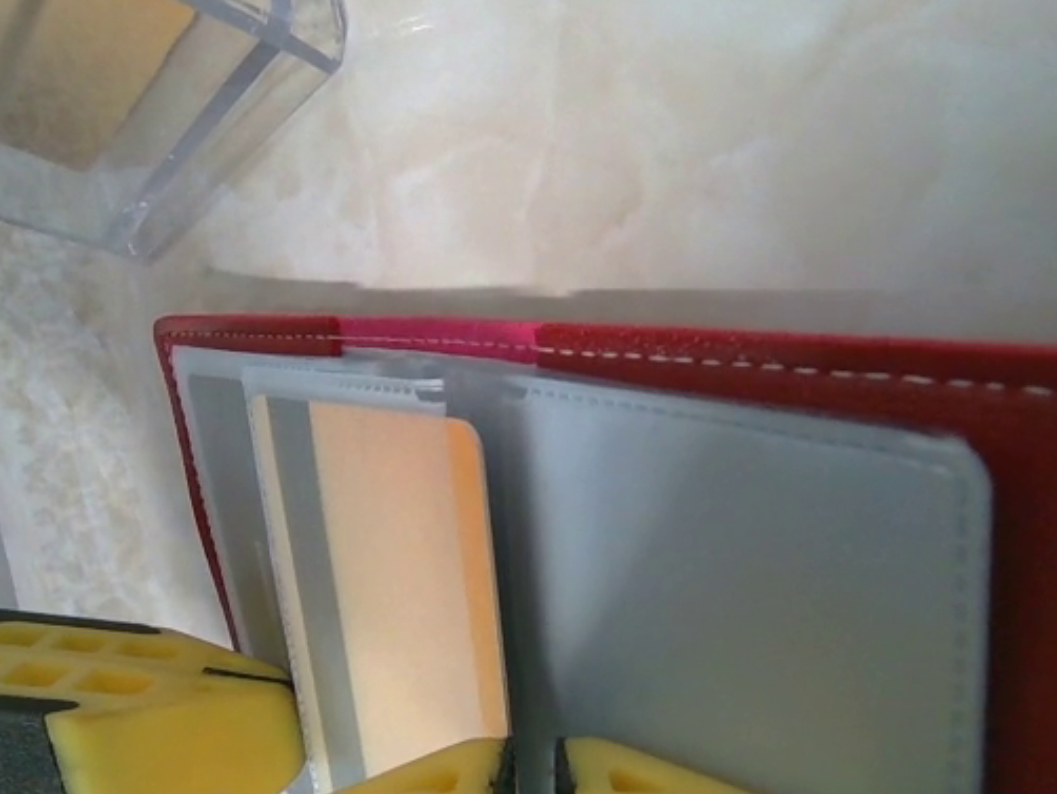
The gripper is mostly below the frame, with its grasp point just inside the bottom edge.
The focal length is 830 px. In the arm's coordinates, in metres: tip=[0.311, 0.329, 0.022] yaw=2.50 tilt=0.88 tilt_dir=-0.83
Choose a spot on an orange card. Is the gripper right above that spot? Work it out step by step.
Orange card: at (396, 586)
Going straight down, the gripper lands at: (608, 739)
Gap right in the image ~ -0.029 m
Gap up in the image ~ 0.014 m
Image right, in the arm's axes = (cos(yaw), sin(yaw)) = (cos(2.50), sin(2.50)) = (-0.801, 0.598)
Image up, in the arm's axes = (-sin(yaw), cos(yaw)) = (-0.598, -0.801)
Move = gap right * image right + gap up * image up = -0.029 * (-0.801, 0.598) + 0.014 * (-0.598, -0.801) = (0.015, -0.029) m
New position = tip + move = (0.311, 0.329) + (0.015, -0.029) = (0.326, 0.300) m
Distance to move = sqrt(0.015**2 + (-0.029)**2) = 0.033 m
Lined up (within 0.02 m)? 0.033 >= 0.02, so no
